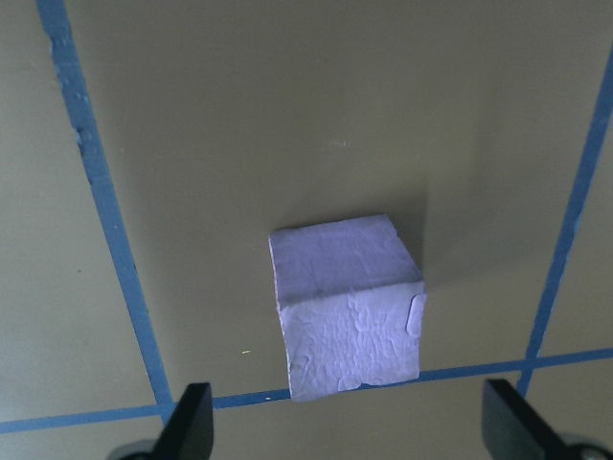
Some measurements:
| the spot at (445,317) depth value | 10.5 inches. |
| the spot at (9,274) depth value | 8.6 inches. |
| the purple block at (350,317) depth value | 7.0 inches. |
